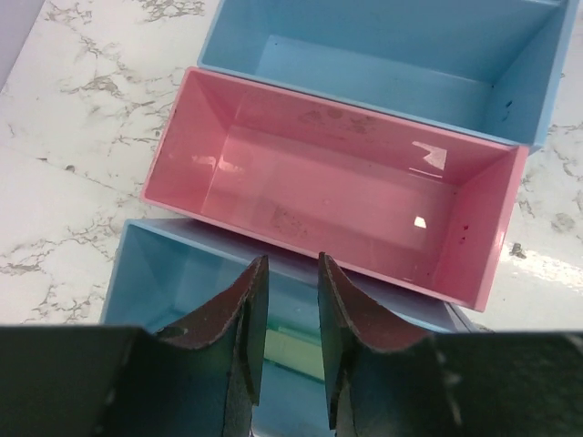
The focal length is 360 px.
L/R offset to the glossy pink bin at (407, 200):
7.2 centimetres right.
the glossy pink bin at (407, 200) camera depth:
22.6 centimetres.
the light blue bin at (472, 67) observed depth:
22.0 centimetres.
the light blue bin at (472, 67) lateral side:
Right.
